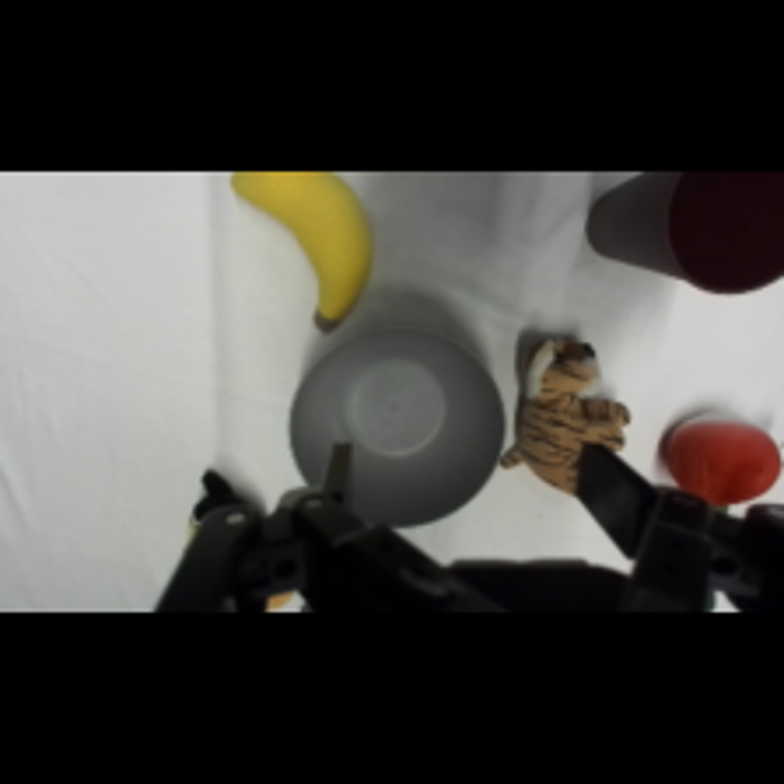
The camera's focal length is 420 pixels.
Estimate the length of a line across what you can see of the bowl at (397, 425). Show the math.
Actual size ≈ 17.1 cm
Edge pixels: (316, 369), (485, 482)
Size in the image = √((485 − 316)² + (482 − 369)²) = 203 px
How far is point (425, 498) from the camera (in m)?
0.386
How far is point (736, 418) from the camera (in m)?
0.389
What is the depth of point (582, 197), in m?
0.350
